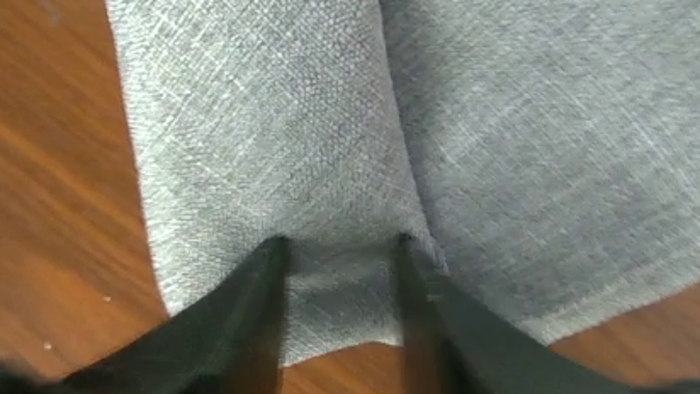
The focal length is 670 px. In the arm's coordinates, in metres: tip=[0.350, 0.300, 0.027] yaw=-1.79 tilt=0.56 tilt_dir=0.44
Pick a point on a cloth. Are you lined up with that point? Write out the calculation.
Cloth: pixel (529, 12)
Where the gripper would land: (338, 252)
Offset right in the picture ≈ 0.034 m
Offset up in the picture ≈ 0.054 m
Picture right, in the arm's axes = (cos(yaw), sin(yaw)) = (cos(-1.79), sin(-1.79)) = (-0.217, -0.976)
Picture up, in the arm's axes = (-sin(yaw), cos(yaw)) = (0.976, -0.217)
Move = offset right · picture right + offset up · picture up = 0.034 · (-0.217, -0.976) + 0.054 · (0.976, -0.217) = (0.045, -0.045) m
New position = tip + move = (0.350, 0.300) + (0.045, -0.045) = (0.395, 0.255) m
Length of the move = √(0.045² + (-0.045)²) = 0.064 m
Lined up (within 0.02 m)? 0.064 ≥ 0.02, so no
